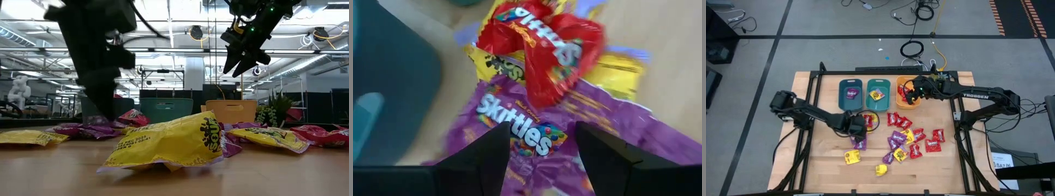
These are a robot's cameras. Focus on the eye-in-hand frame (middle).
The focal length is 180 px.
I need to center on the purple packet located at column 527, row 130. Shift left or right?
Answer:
left
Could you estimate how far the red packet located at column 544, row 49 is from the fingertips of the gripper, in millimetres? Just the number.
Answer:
48
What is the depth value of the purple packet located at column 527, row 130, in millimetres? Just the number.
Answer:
107
